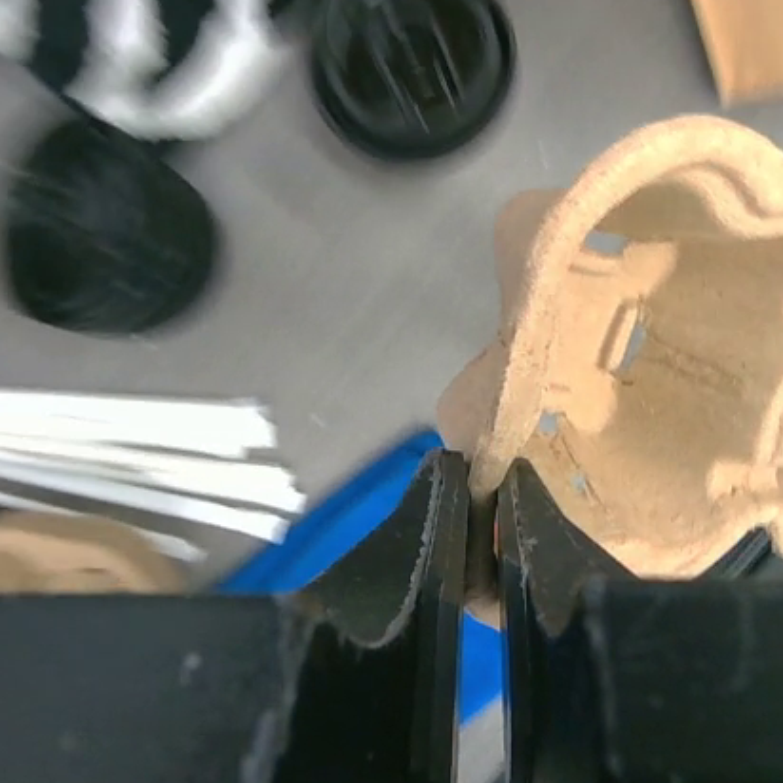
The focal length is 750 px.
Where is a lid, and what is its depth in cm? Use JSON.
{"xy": [411, 38], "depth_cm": 30.1}
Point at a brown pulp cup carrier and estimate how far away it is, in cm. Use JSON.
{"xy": [707, 369], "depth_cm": 19.0}
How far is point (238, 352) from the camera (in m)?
0.409
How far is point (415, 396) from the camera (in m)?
0.420
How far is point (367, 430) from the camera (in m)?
0.420
